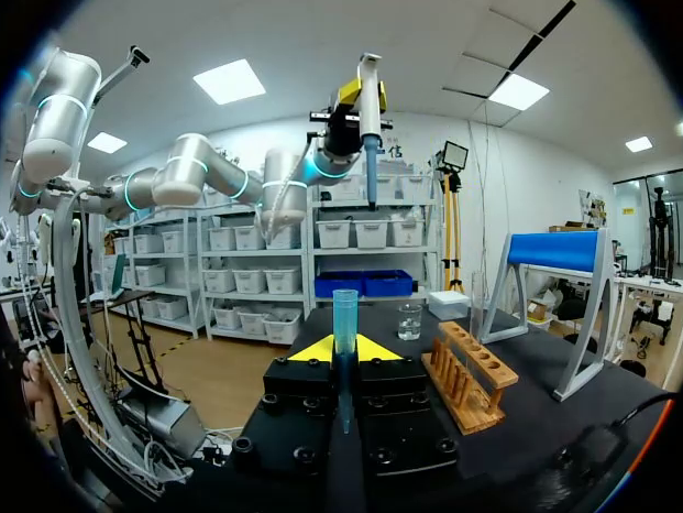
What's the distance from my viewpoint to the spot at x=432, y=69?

1.54 metres

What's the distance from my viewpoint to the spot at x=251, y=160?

2.57 metres

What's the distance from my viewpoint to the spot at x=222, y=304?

2.50 metres

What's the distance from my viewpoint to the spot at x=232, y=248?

2.17 metres

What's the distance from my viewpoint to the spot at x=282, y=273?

2.06 metres

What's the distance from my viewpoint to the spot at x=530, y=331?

0.45 metres

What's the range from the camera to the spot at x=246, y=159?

2.57 metres

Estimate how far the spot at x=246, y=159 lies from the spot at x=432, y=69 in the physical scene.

2.36 metres

